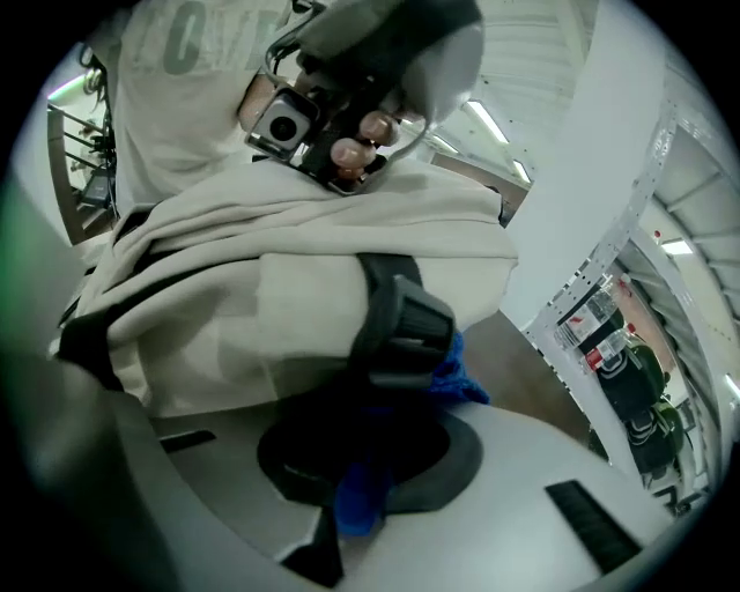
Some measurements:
how far is it point [520, 340] to point [520, 235]
I need it in cm. Return JSON. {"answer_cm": 27.3}
Compute the norm of the vector from point [282, 145] to point [527, 330]. I need it in cm. Return JSON. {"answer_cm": 62.5}
Which is nearer to us in this shot, point [520, 340] or point [282, 145]? Return JSON. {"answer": "point [282, 145]"}
